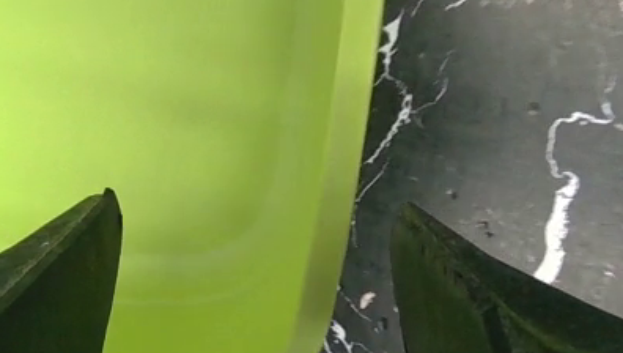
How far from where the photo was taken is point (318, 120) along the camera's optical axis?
0.220 m

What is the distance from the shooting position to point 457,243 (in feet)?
0.396

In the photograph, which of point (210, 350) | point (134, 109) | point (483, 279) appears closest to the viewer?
point (483, 279)

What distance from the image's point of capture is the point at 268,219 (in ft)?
0.788

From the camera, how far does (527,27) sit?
8.61 inches

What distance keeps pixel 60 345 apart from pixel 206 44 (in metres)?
0.140

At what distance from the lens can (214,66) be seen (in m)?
0.232

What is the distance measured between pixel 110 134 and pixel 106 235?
0.366 feet

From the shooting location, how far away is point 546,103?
223 millimetres

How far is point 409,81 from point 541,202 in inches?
2.32

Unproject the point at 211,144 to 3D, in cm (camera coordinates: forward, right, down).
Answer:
(24.0, -3.6, -1.2)

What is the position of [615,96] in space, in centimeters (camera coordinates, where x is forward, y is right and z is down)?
(21.9, 9.5, -2.5)

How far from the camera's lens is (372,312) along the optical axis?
25.0cm

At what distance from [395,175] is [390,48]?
0.044m

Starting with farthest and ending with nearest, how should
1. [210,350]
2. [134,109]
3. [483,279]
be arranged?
[134,109] → [210,350] → [483,279]

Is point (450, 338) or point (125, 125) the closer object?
point (450, 338)

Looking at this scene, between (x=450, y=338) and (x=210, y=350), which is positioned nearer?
(x=450, y=338)

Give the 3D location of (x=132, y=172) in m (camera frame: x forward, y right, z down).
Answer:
(0.247, -0.066, -0.002)

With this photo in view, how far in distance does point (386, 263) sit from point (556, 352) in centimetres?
17.1

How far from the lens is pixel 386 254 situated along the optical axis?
0.802 feet

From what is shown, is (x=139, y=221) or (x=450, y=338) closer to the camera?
(x=450, y=338)

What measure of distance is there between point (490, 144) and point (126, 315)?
139 mm

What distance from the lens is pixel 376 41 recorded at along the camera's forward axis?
14.9 centimetres
